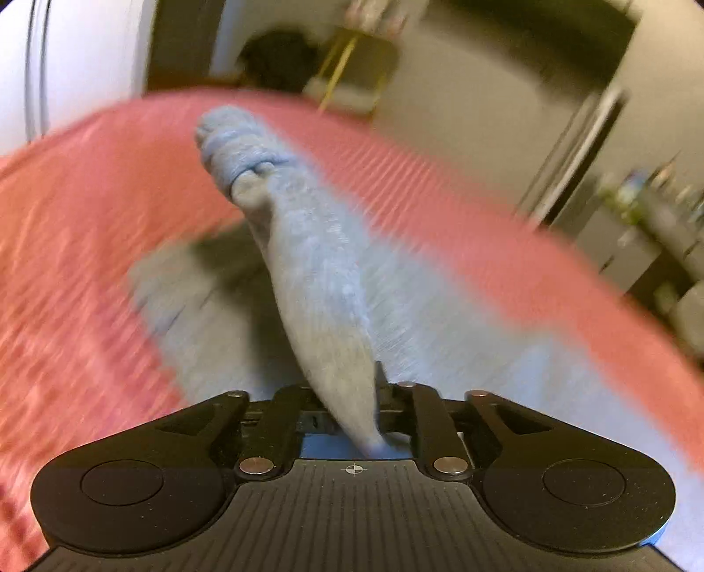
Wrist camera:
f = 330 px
Relative to the surface at (x=86, y=310), the surface at (x=119, y=125) is further back by 16.7 centimeters.
Comparing how far the surface at (x=537, y=274) and the surface at (x=199, y=343) are from the camera, the nearer is the surface at (x=199, y=343).
As the crow flies, the surface at (x=524, y=119) to the surface at (x=199, y=343) is 180.2 centimeters.
The Euclidean distance from the surface at (x=86, y=310) to the surface at (x=161, y=154) measures 23.1 centimeters.
For the surface at (x=524, y=119) versus the surface at (x=161, y=154), closer to the camera is the surface at (x=161, y=154).
